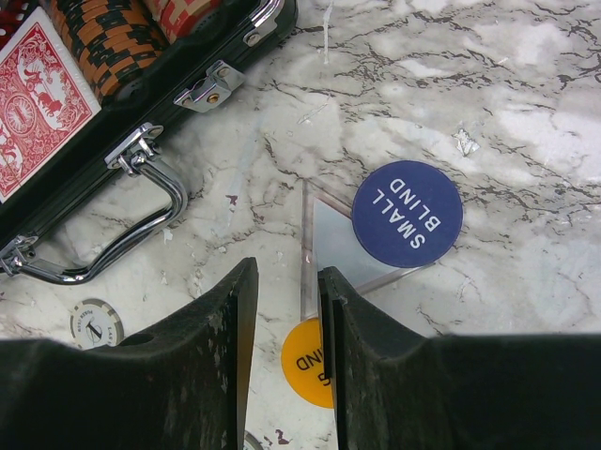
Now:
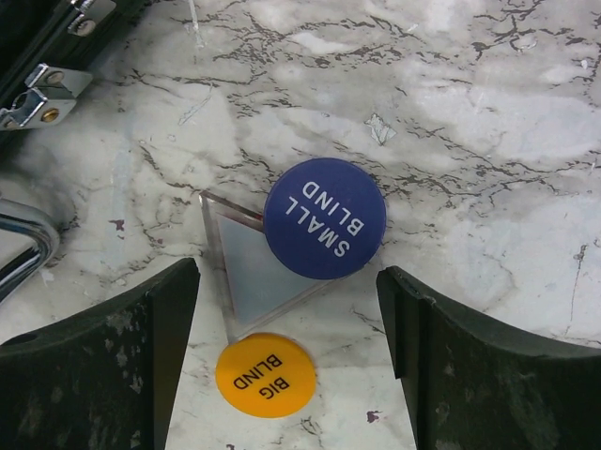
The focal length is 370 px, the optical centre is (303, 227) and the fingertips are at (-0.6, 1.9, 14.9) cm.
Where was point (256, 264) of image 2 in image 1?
[339, 247]
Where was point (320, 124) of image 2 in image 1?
[413, 133]
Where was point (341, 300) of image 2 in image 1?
[410, 297]
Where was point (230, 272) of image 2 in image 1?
[315, 252]
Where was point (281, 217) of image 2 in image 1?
[368, 206]
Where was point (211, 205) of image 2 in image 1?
[311, 191]
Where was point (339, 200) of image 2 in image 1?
[421, 197]
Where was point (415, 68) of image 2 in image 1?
[502, 93]
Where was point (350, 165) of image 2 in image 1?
[435, 170]
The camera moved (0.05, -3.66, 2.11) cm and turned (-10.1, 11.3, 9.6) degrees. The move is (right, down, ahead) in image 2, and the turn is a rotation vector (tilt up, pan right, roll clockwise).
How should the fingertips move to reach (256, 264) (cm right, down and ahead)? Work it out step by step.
Same point in image 1: (339, 247)
Lens distortion: small
Corrected for the turn = (339, 247) rotated by (10.1, -11.3, -9.6) degrees = (263, 181)
Disparity in y = 181 - 264 = -83 px
Pixels from centre = 181 - 227 = -46 px
Depth = (focal length × move down - pixels from centre × move ahead) / disparity = (370 × (-3.66) - (-46) × 2.11) / (-83) = (-1354.2 - (-97.06)) / (-83) = -1257.14 / (-83) = 15.1 cm
Right of the camera = (x - centre x) × depth / focal length = (256 - 303) × 15.1 / 370 = -1.9 cm
Down from the camera = (y - centre y) × depth / focal length = (264 - 227) × 15.1 / 370 = 1.5 cm
Offset = (right, down, depth) - fingertips = (-1.9, 1.5, 15.1) - (-0.6, 1.9, 14.9) = (-1.3, -0.4, 0.2) cm
Would closing now pinch that exact spot? yes
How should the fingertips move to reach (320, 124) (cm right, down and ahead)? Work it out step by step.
Same point in image 1: (413, 133)
Lens distortion: small
Corrected for the turn = (413, 133) rotated by (10.1, -11.3, -9.6) degrees = (319, 52)
Disparity in y = 52 - 124 = -72 px
Pixels from centre = 52 - 227 = -175 px
Depth = (focal length × move down - pixels from centre × move ahead) / disparity = (370 × (-3.66) - (-175) × 2.11) / (-72) = (-1354.2 - (-369.25)) / (-72) = -984.95 / (-72) = 13.7 cm
Right of the camera = (x - centre x) × depth / focal length = (320 - 303) × 13.7 / 370 = 0.6 cm
Down from the camera = (y - centre y) × depth / focal length = (124 - 227) × 13.7 / 370 = -3.8 cm
Offset = (right, down, depth) - fingertips = (0.6, -3.8, 13.7) - (-0.6, 1.9, 14.9) = (1.2, -5.7, -1.2) cm
Would closing now pinch that exact spot? no
